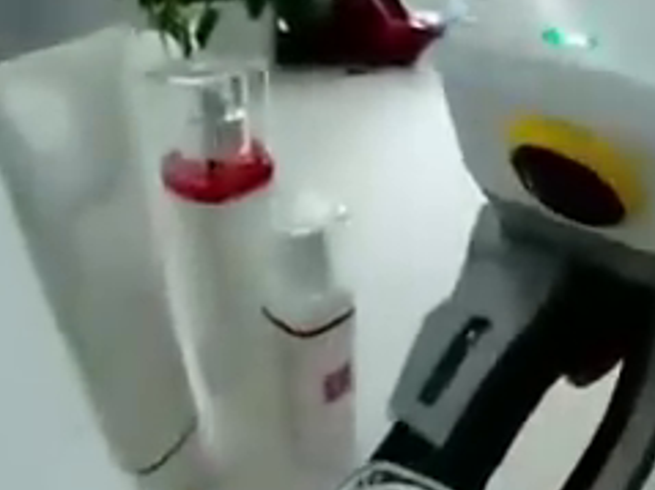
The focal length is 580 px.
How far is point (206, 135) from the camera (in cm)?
20.1
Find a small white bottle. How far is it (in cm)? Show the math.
Position in the image: (311, 310)
Opposite edges: (272, 336), (354, 336)
Size in pixels = 354 - 272 = 82 px
Real size ~ 3.0 cm
Depth = focal length * real size / size in pixels = 580 * 3.0 / 82 = 21.2 cm
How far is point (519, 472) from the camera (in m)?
0.251
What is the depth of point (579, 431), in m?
0.271
